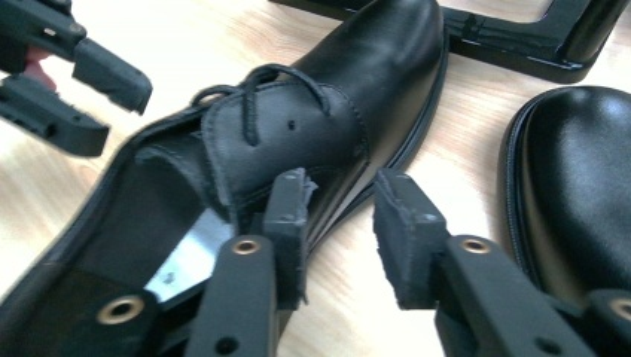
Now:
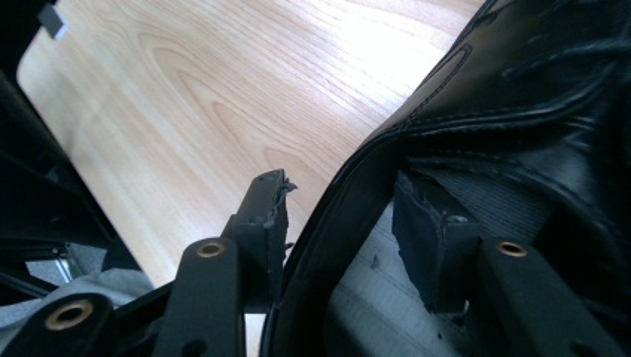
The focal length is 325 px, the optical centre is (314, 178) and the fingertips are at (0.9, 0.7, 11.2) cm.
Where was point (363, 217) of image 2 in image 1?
[158, 241]
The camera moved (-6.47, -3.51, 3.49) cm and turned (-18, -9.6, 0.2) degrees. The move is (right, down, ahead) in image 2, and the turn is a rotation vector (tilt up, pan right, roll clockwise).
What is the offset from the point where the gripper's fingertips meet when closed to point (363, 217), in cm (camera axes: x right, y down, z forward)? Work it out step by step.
Same point in image 1: (158, 241)
Lens distortion: small
Without the rotation = (158, 241) rotated by (18, 9.6, -0.2) degrees = (222, 137)
Disparity in x = 222 - 363 = -141 px
Pixels from centre = 222 - 314 = -92 px
Depth = (focal length * move right - pixels from centre * move ahead) / disparity = (325 * (-6.47) - (-92) * 3.49) / (-141) = (-2102.75 - (-321.08)) / (-141) = -1781.67 / (-141) = 12.6 cm
Right of the camera = (x - centre x) * depth / focal length = (363 - 314) * 12.6 / 325 = 1.9 cm
Down from the camera = (y - centre y) * depth / focal length = (217 - 178) * 12.6 / 325 = 1.5 cm
Offset = (right, down, depth) - fingertips = (1.9, 1.5, 12.6) - (0.9, 0.7, 11.2) = (1.0, 0.8, 1.4) cm
Between the fingers? maybe
